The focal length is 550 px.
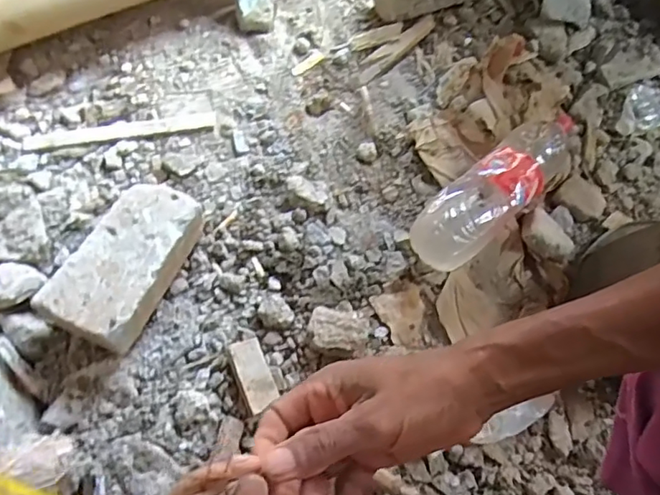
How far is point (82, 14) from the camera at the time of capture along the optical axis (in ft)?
2.833

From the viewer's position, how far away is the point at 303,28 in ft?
3.027

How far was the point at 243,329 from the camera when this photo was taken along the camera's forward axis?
0.703 m

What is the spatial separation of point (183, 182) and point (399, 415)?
1.938ft

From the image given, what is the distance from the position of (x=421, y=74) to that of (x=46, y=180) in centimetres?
59.2

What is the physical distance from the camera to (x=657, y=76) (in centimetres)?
91.2

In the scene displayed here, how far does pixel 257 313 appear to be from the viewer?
708 mm

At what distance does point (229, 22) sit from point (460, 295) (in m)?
0.604

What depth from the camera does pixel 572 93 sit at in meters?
0.876

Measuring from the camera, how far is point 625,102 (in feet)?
2.923

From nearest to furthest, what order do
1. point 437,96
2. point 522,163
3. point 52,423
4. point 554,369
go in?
point 554,369 → point 52,423 → point 522,163 → point 437,96

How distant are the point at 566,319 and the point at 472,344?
0.055m

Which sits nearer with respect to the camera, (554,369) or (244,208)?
(554,369)

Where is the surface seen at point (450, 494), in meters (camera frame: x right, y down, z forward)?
(0.142, 0.291, 0.639)

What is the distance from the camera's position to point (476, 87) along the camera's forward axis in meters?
0.863

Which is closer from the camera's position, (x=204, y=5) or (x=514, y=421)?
(x=514, y=421)

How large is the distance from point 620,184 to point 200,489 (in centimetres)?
79.5

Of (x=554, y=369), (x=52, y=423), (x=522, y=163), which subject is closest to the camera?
(x=554, y=369)

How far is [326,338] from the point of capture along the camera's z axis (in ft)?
2.175

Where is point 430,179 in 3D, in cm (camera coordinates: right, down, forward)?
(14.8, -10.0, 80.1)

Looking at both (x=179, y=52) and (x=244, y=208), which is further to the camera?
(x=179, y=52)

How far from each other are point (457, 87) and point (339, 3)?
0.266 m

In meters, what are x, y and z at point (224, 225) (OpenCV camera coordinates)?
(-0.145, -0.030, 0.761)
